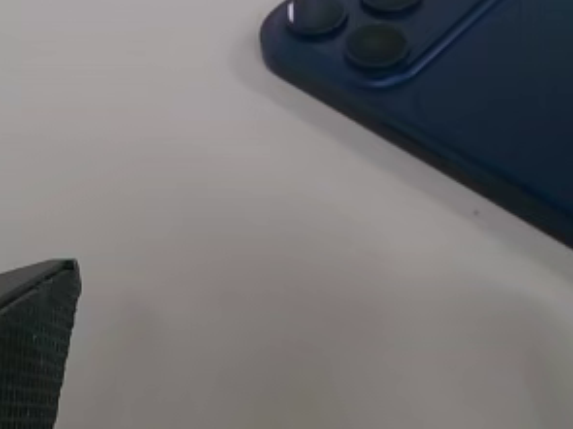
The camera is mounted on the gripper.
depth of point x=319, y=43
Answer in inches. around 6.9 in
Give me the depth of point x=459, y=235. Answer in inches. around 5.9 in
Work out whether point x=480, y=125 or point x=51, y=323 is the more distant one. point x=480, y=125
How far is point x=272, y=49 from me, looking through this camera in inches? around 7.0 in
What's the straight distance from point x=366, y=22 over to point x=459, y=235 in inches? around 2.3 in
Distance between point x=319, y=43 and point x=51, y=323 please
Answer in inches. around 4.1 in
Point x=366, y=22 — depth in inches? around 7.0 in
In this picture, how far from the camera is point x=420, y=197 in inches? around 6.2 in
